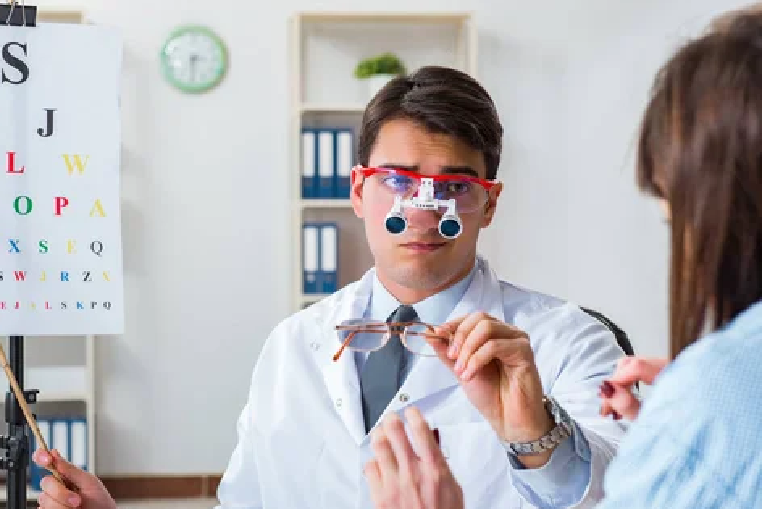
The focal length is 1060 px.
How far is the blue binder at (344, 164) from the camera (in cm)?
447.7
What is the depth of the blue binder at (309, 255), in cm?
447.3
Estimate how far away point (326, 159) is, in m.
4.48
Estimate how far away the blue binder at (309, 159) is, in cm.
447.3
